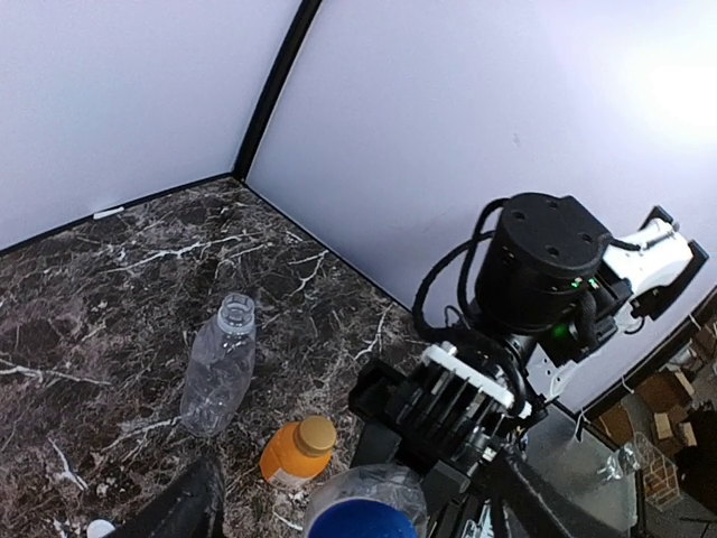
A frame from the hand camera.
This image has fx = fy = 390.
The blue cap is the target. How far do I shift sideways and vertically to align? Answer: 0.0 centimetres to the left, 0.9 centimetres down
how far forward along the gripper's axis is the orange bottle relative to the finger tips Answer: 18.1 centimetres
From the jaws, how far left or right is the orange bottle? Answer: 5.4 centimetres to the left
